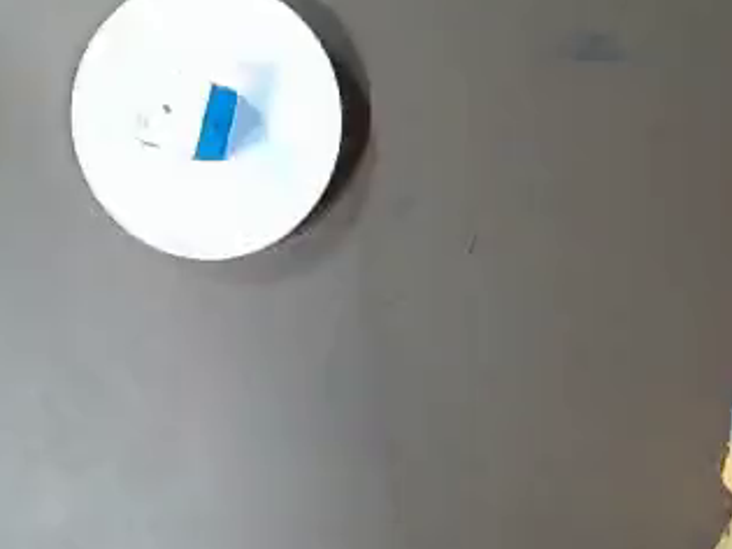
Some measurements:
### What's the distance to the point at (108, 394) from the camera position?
26.3 inches

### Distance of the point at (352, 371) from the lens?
24.9 inches

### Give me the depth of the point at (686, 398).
23.1 inches

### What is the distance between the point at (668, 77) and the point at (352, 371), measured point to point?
11.4 inches

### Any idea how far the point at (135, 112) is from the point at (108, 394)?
7.9 inches

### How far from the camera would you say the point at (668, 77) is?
23.1 inches

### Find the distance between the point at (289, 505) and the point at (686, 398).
11.4 inches

